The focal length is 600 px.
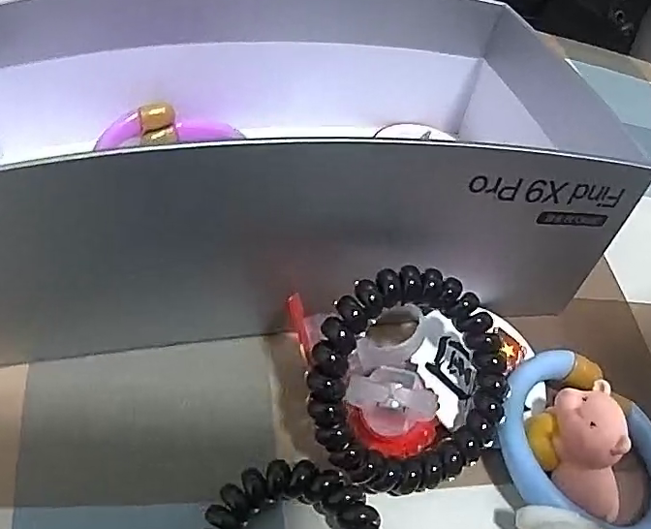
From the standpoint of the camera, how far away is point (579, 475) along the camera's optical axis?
0.130m

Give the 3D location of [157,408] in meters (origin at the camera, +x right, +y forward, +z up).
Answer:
(-0.041, 0.137, -0.034)

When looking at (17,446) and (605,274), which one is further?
(605,274)

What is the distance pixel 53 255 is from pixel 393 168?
0.072 metres

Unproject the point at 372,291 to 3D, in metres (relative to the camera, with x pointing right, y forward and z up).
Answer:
(0.010, 0.131, -0.006)

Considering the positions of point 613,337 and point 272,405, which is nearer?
point 272,405

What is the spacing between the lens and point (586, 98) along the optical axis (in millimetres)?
162

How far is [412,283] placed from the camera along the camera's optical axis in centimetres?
13.3

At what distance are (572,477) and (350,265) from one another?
0.245 feet

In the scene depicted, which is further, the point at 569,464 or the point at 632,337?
the point at 632,337

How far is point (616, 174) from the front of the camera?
0.447 feet

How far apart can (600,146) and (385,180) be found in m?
0.076

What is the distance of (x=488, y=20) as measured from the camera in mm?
201

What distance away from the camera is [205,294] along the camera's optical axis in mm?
139

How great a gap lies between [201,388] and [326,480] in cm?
4.0

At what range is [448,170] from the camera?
0.412 ft

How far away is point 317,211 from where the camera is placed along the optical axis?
0.128m
